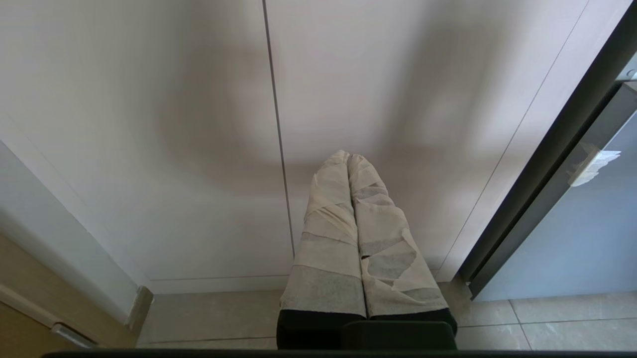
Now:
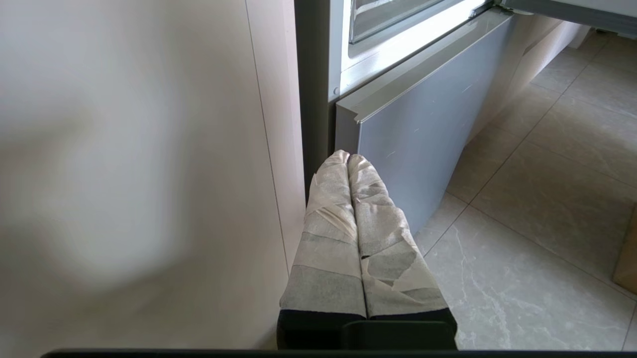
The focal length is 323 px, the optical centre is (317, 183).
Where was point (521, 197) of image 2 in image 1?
out of view
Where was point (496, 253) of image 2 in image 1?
[627, 305]
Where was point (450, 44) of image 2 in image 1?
out of view
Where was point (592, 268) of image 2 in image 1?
out of view
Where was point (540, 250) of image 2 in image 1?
out of view
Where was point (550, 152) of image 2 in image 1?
out of view
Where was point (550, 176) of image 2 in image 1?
out of view
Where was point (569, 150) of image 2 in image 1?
out of view
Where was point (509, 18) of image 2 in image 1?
out of view
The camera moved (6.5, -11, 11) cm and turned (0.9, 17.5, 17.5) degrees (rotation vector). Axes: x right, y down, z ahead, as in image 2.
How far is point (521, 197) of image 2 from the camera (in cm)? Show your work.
Match in image 1: out of view, so can't triangulate
Estimated depth ≈ 127.6 cm
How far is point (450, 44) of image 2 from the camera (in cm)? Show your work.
Match in image 1: out of view, so can't triangulate
Estimated depth ≈ 59.6 cm
